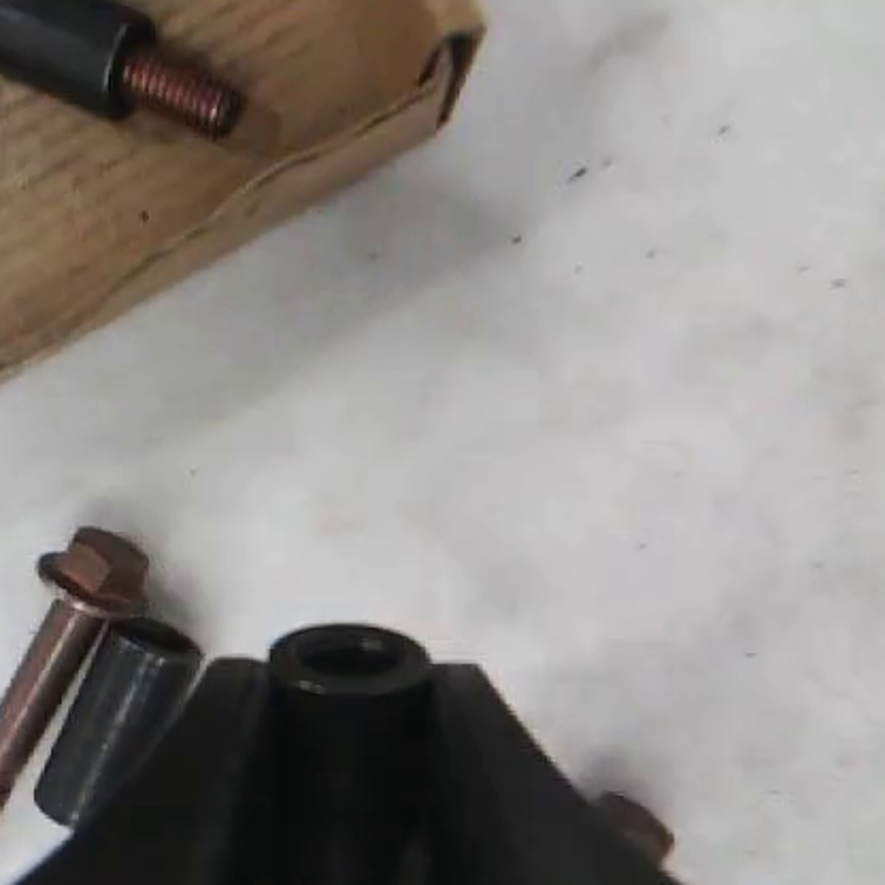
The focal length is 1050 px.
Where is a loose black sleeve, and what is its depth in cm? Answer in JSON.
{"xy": [111, 724], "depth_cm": 17.5}
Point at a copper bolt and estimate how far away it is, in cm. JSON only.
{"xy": [20, 724], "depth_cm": 18.1}
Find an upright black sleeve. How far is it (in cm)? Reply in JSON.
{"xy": [345, 822], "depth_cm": 10.6}
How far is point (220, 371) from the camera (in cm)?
18.6
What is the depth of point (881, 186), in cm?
17.7
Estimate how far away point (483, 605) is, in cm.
18.7
